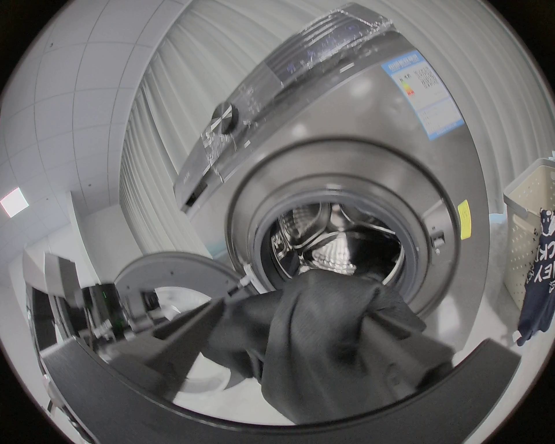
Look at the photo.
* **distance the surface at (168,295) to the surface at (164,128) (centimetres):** 148.4
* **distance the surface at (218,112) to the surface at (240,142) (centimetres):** 6.9
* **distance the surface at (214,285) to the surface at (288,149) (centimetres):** 31.7
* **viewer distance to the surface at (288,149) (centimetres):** 20.5
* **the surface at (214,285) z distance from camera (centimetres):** 31.2
